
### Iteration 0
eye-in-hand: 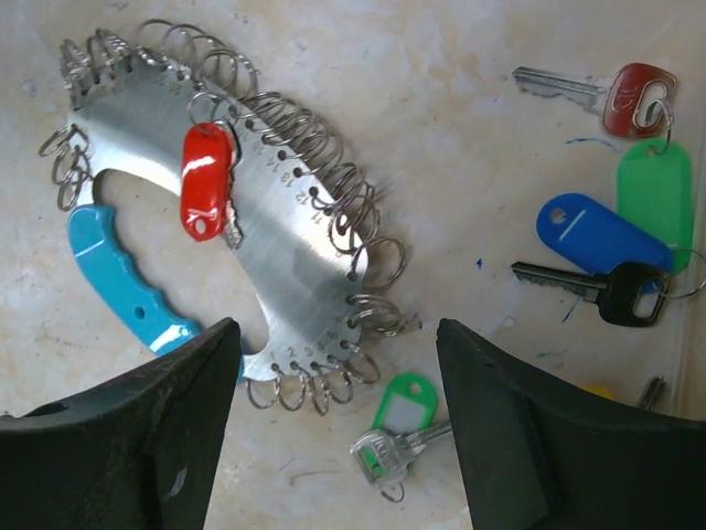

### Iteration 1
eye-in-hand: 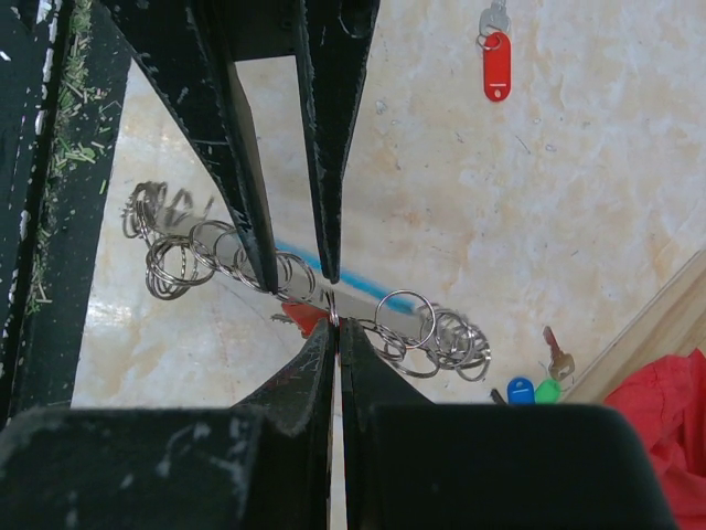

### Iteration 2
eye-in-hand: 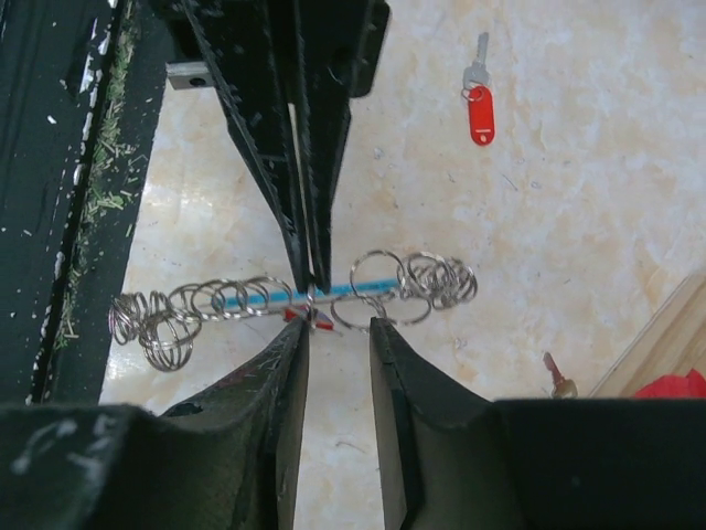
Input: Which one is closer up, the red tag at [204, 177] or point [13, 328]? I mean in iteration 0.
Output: Going with the red tag at [204, 177].
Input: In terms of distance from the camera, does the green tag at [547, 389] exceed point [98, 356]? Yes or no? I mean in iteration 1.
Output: yes
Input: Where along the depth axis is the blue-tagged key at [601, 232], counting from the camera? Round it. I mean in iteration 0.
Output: I'd estimate 15 centimeters.
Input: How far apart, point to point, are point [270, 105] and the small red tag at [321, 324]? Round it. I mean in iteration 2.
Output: Looks like 23 centimeters.
